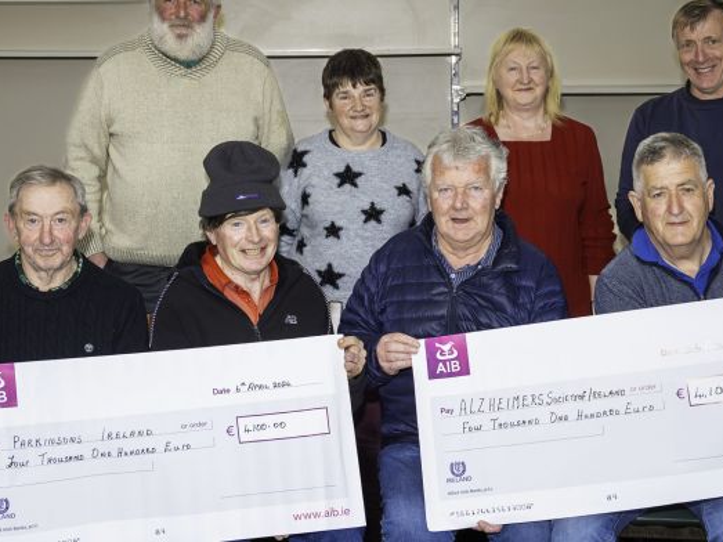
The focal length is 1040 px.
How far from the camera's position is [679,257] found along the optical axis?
9.36 feet

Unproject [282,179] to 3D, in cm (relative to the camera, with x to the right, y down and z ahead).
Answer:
(-28, -33, 368)

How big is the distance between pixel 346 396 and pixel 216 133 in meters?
1.39

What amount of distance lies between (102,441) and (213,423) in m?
0.28

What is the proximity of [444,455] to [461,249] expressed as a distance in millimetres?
620

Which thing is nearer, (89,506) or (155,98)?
(89,506)

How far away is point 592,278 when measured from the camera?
12.5 ft

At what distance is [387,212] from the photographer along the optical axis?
356cm

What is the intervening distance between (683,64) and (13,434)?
2.50 metres

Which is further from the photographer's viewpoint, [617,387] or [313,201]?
[313,201]

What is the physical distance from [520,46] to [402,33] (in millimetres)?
1601

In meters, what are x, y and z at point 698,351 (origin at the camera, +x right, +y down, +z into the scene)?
(0.86, 0.21, 2.63)

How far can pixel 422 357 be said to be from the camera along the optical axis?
2651 mm

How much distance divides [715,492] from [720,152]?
136 cm

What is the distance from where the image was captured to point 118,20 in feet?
17.0

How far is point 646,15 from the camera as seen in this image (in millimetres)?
5220

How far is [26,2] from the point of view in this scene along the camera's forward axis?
16.4 ft

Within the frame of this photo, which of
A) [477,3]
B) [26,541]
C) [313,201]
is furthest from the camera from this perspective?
[477,3]

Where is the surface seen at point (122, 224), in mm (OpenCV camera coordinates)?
(-852, -165, 3714)

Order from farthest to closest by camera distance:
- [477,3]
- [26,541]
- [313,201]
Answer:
[477,3], [313,201], [26,541]

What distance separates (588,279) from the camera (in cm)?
380

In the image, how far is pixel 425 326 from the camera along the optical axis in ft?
9.50

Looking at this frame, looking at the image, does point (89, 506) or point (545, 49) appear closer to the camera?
point (89, 506)
